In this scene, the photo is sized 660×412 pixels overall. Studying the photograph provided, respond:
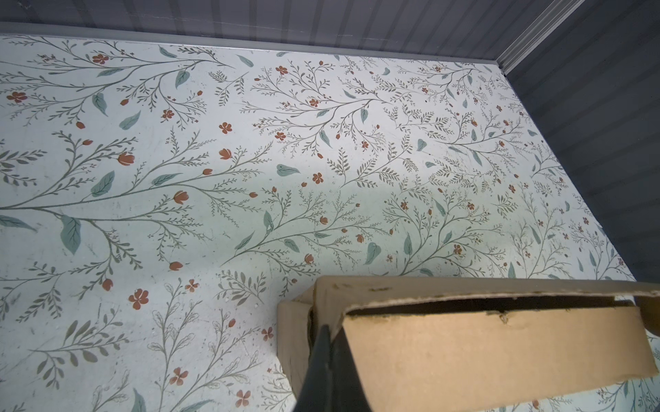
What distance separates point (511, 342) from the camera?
0.464 ft

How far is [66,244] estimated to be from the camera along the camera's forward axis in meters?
0.225

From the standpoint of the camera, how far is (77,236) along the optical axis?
0.752 feet

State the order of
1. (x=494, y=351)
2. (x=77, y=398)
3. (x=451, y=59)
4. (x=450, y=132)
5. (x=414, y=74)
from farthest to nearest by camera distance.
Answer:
(x=451, y=59)
(x=414, y=74)
(x=450, y=132)
(x=77, y=398)
(x=494, y=351)

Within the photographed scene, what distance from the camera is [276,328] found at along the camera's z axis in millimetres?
252

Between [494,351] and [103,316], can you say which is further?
[103,316]

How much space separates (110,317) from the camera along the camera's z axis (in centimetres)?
21.5

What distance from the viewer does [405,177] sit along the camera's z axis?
387mm

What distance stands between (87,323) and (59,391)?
0.156 feet

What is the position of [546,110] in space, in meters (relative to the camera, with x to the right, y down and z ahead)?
(0.577, -0.242, 0.618)

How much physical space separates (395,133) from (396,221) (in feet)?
0.522

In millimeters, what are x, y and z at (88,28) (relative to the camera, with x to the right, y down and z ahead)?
(-340, -235, 326)

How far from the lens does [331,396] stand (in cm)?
6.3

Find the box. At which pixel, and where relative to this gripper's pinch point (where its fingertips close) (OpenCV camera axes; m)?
(482, 349), offset (0.088, 0.026, 0.039)

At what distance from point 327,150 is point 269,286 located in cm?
20.2

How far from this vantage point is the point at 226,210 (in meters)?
0.281

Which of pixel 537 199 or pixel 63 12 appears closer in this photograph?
pixel 63 12

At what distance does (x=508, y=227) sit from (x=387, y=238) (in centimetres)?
25.3
